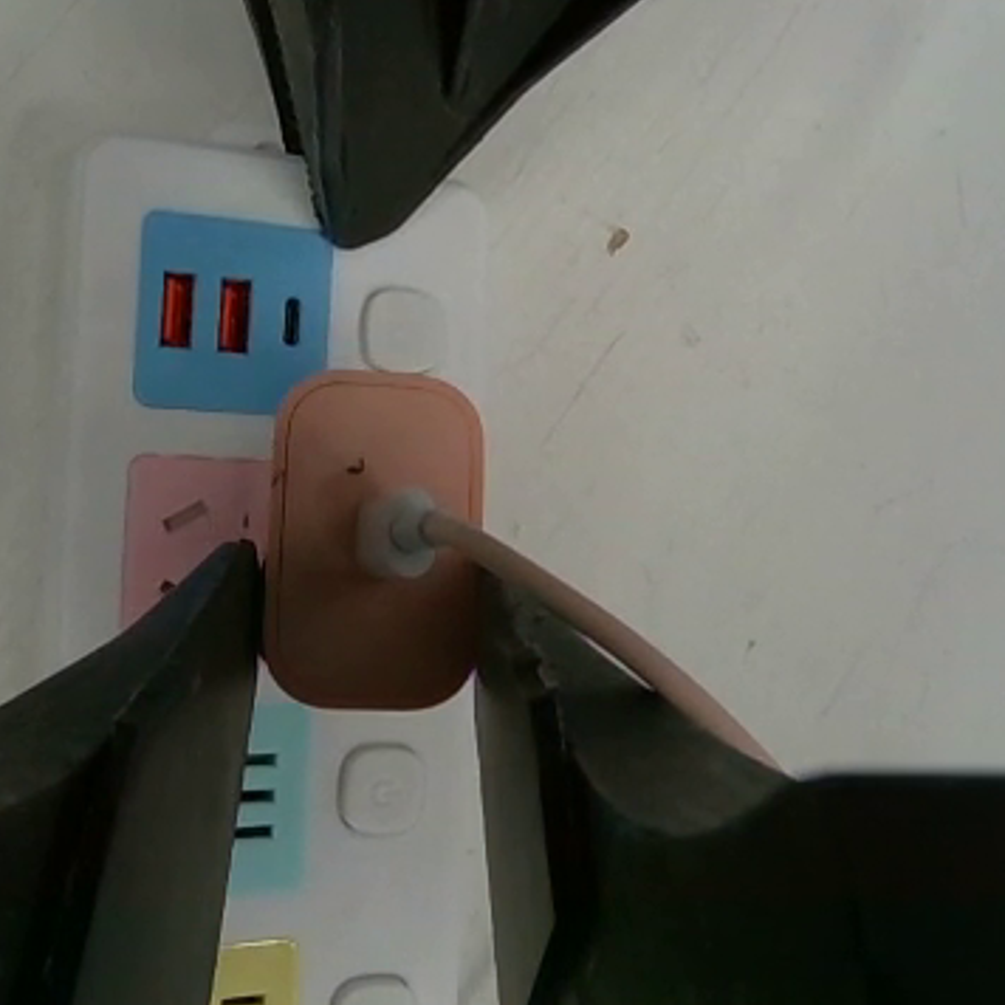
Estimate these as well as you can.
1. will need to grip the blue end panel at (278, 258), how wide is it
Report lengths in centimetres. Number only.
3
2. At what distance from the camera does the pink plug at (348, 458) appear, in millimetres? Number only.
138
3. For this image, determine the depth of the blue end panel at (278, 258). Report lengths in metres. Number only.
0.19
